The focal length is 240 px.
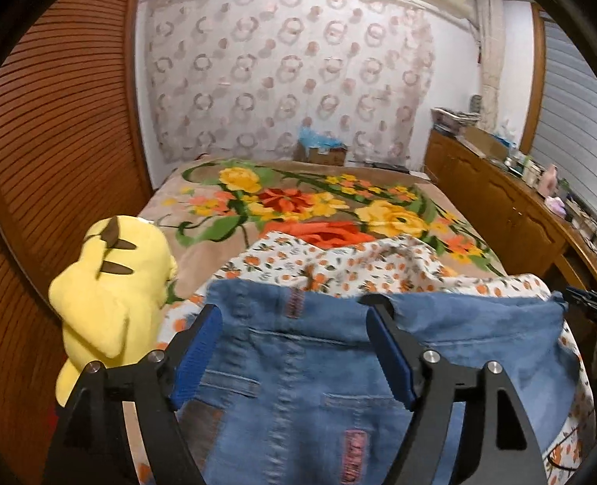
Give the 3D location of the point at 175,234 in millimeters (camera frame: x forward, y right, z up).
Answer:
(666, -374, 26)

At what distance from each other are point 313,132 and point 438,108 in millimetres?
1160

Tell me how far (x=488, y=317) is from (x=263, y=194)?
0.890 meters

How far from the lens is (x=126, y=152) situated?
2.312 ft

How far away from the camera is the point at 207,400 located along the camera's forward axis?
5.83 inches

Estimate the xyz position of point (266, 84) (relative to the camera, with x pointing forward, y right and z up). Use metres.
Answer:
(1.460, -0.227, 1.150)

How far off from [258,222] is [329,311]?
0.652 metres

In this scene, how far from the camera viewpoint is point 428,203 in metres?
1.087

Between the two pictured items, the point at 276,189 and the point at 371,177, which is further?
the point at 371,177

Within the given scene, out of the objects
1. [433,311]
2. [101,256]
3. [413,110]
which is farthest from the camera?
[413,110]

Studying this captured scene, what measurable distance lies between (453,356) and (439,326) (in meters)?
0.037

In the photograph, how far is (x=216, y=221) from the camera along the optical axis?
0.757m

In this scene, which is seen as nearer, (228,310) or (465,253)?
(228,310)

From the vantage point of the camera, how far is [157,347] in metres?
0.192

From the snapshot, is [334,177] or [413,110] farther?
[413,110]

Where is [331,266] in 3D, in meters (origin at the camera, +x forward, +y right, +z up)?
(0.599, 0.083, -0.061)

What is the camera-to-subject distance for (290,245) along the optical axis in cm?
71.4

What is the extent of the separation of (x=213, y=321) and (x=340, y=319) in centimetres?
10.8

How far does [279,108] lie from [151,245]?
1515 millimetres

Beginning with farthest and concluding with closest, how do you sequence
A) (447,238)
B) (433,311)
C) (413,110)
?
1. (413,110)
2. (447,238)
3. (433,311)

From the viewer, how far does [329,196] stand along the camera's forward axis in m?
1.013

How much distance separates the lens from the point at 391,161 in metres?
1.886

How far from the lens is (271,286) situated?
0.185 m
